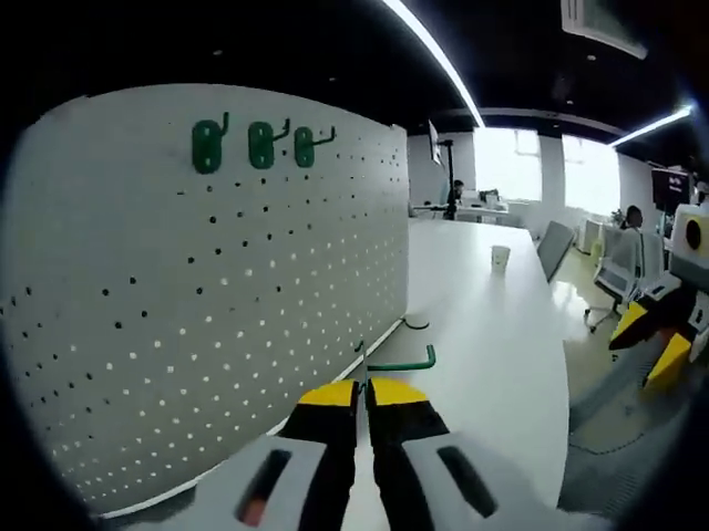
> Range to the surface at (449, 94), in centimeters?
328 cm from the camera.
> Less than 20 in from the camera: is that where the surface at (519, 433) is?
Yes
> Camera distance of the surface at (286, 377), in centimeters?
I'd say 24 cm.
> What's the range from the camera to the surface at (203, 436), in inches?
Roughly 6 in.
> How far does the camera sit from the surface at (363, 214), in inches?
Roughly 12 in.
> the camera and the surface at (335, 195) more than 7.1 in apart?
Yes
